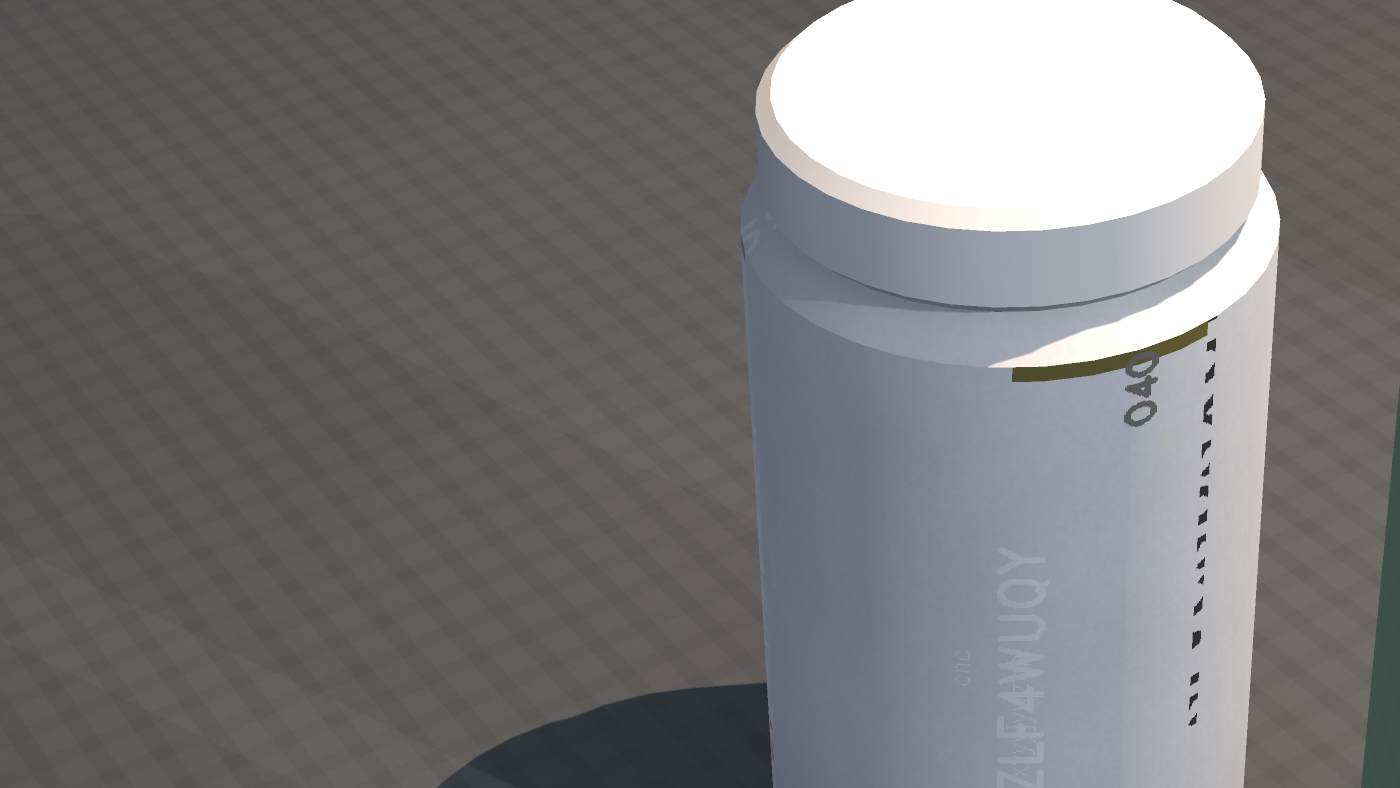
Looking through the camera, the surface at (833, 724) is about 42 cm away.
In this image, the surface at (502, 623) is behind the surface at (785, 561) by roughly 9 cm.
Given the surface at (739, 406) and the jar at (1009, 394), the farther one from the lens is the surface at (739, 406).
Between the surface at (256, 283) and the surface at (852, 365), the one lying at greater depth is the surface at (256, 283).
